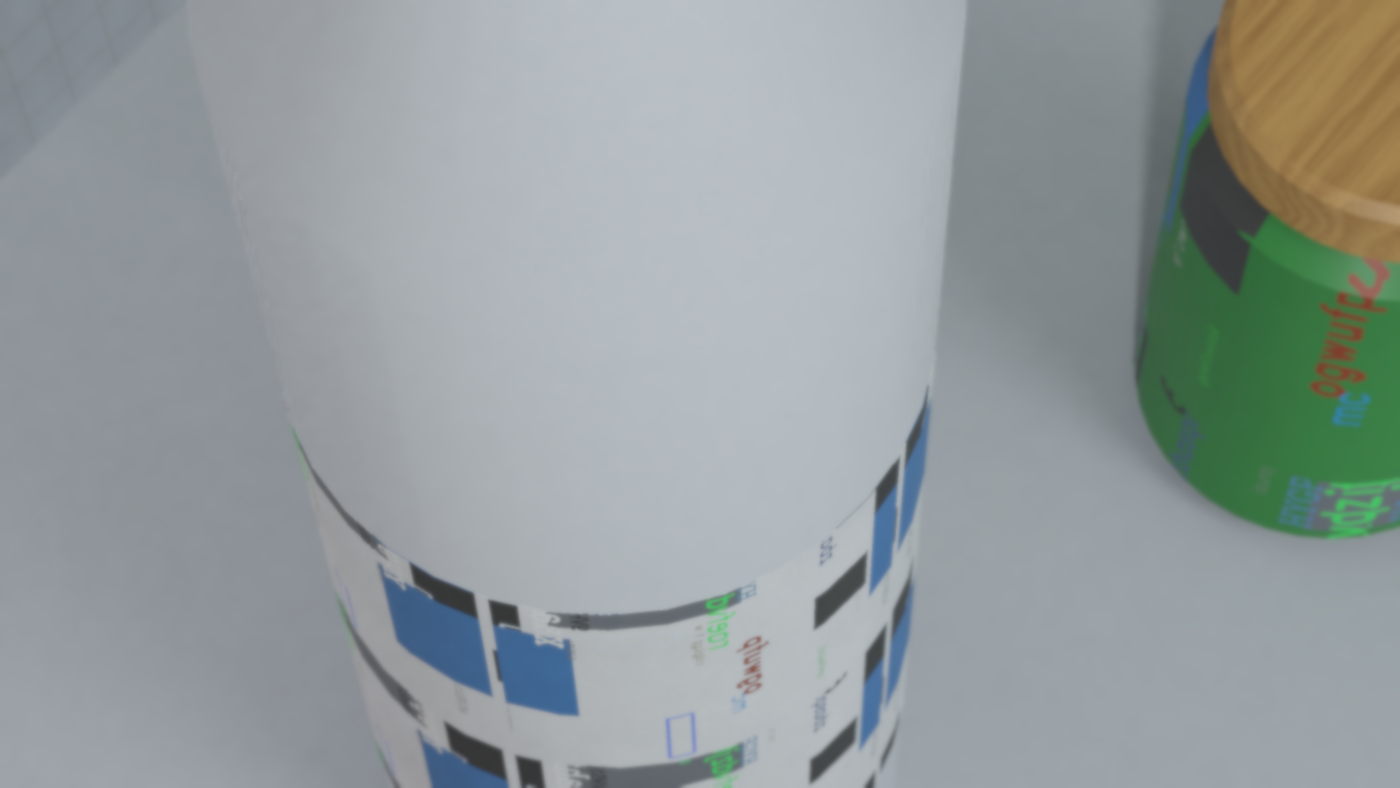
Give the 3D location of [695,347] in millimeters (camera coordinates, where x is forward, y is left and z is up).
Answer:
(363, 0, 5)

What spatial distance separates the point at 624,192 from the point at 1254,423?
0.241m

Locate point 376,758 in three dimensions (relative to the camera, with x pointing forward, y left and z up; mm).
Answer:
(578, 56, -64)

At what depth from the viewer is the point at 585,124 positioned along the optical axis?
34.0 centimetres

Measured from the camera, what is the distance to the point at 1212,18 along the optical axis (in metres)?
0.649

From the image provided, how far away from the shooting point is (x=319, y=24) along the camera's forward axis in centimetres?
34.5

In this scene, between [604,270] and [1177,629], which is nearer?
[604,270]

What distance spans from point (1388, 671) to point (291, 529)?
0.197 metres

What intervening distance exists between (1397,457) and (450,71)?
10.61 inches

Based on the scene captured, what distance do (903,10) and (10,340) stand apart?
0.304m

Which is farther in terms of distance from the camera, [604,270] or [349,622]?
[349,622]

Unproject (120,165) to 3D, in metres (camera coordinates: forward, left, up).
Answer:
(0.637, 0.111, 0.044)

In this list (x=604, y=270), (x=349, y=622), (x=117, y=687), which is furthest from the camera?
(x=117, y=687)

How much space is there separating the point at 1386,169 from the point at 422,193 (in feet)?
0.672

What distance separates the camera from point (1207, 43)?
537 millimetres

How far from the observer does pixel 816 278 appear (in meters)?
0.364

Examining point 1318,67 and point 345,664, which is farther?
point 345,664

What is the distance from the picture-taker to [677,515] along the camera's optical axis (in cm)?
39.8

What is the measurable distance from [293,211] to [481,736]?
12.9cm

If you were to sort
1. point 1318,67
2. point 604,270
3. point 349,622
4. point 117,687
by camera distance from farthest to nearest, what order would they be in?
point 117,687 → point 1318,67 → point 349,622 → point 604,270

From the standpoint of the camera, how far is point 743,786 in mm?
481

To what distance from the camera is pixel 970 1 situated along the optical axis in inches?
25.67

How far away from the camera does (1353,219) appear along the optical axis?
1.648 feet
